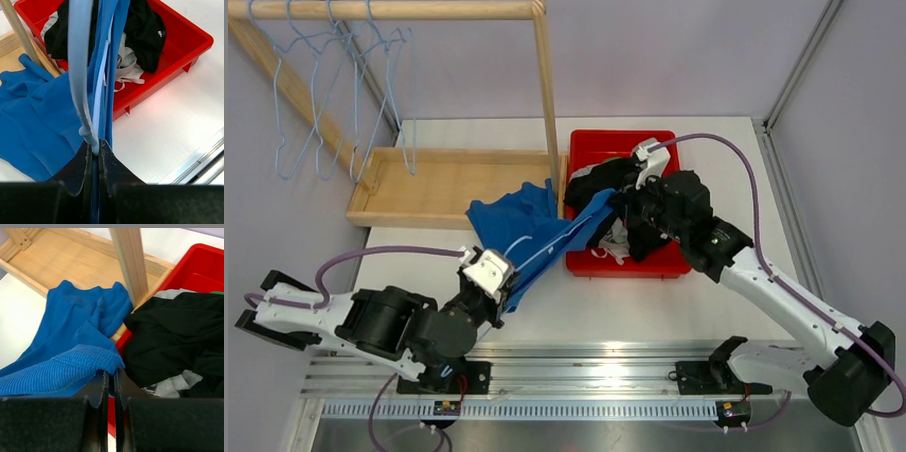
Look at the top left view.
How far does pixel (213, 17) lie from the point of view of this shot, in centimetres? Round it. 62 centimetres
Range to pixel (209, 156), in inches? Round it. 17 inches
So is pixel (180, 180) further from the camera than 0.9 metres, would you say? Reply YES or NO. NO
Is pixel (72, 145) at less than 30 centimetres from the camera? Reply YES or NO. NO
